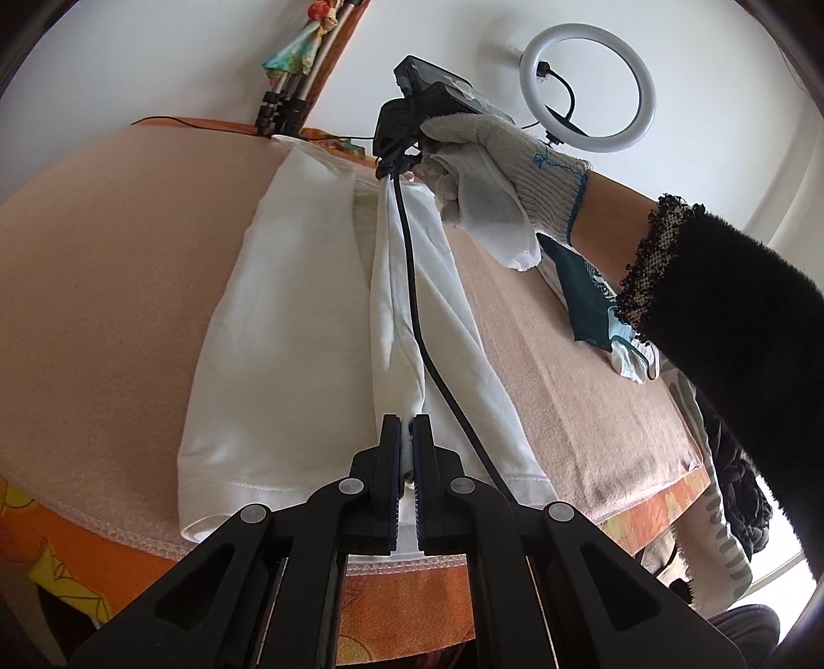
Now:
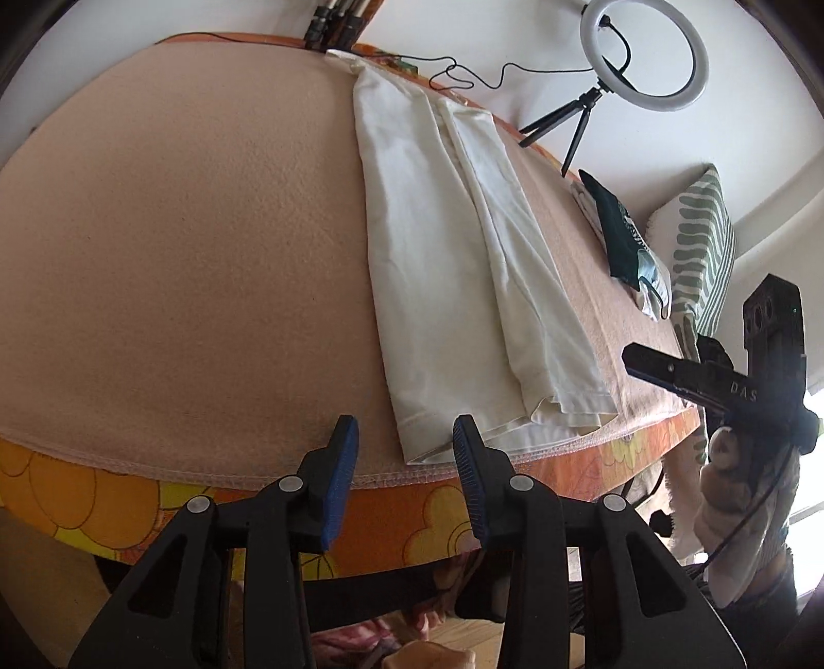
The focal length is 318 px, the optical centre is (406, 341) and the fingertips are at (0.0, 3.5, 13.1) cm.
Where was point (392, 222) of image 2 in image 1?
[243, 287]
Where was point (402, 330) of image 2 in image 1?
[207, 392]
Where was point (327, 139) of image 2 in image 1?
[226, 217]
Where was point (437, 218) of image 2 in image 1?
[313, 287]
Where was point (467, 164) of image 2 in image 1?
[382, 232]
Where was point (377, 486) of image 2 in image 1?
[149, 550]
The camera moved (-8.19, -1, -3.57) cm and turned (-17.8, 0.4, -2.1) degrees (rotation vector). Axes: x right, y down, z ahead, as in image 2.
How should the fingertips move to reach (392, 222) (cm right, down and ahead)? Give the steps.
Same point in image 1: (243, 287)
Lens distortion: too large to triangulate
Depth by eye ≈ 18.2 cm
Right of the camera ≈ -0.9 cm
Down from the camera ≈ -7.2 cm
From the fingertips = (right, down, depth) − fingertips = (-0.9, -7.2, 18.2) − (0.0, 3.5, 13.1) = (-0.9, -10.7, 5.1) cm
Is that point where the fingertips would close? no
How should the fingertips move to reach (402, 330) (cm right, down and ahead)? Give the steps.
Same point in image 1: (207, 392)
Lens distortion: too large to triangulate
Depth by eye ≈ 15.2 cm
Right of the camera = (x − centre x) × depth / focal length = (402 − 406) × 15.2 / 318 = -0.2 cm
Down from the camera = (y − centre y) × depth / focal length = (330 − 341) × 15.2 / 318 = -0.5 cm
From the fingertips = (right, down, depth) − fingertips = (-0.2, -0.5, 15.2) − (0.0, 3.5, 13.1) = (-0.2, -4.0, 2.1) cm
Is that point where the fingertips would close? no
